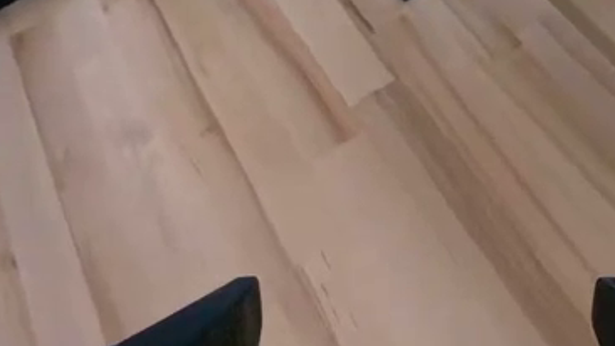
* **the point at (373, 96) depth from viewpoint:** 42.0 centimeters
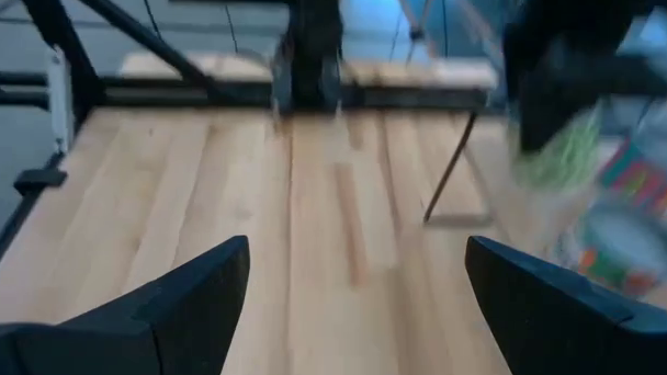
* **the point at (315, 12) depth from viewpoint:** 49.9 centimeters
